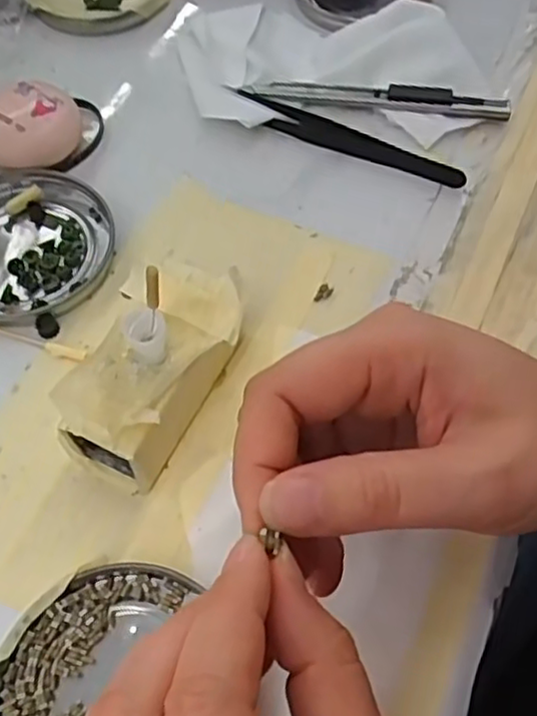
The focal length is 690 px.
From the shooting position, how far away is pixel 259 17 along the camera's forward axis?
1.265ft

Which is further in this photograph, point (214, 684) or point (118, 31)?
point (118, 31)

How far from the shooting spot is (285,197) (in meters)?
0.333

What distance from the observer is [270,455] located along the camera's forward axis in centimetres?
17.7

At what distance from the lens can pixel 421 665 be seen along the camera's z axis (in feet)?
0.771

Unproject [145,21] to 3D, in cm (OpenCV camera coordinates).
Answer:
(-6.5, -18.0, 39.4)

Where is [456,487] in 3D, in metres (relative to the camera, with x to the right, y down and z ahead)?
(0.047, 0.032, 0.169)

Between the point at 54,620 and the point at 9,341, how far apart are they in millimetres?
118

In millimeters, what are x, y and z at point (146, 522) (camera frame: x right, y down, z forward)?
(-44, 61, 254)

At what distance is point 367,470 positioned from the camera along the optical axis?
0.171 meters

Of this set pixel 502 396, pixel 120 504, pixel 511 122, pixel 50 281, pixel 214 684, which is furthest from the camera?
pixel 511 122

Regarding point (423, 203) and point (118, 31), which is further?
point (118, 31)

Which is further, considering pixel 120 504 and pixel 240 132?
pixel 240 132

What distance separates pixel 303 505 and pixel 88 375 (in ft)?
0.350

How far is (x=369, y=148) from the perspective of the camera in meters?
0.337

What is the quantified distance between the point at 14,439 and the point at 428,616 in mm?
169

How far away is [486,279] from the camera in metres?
0.304

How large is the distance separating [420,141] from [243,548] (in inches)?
9.76

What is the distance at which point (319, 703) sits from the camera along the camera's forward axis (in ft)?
0.501

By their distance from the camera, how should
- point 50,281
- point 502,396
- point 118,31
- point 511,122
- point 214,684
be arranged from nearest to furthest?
point 214,684
point 502,396
point 50,281
point 511,122
point 118,31

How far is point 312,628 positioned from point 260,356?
14.5 centimetres

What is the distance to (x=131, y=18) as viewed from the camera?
392mm

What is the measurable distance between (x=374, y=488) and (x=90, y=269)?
7.48 inches
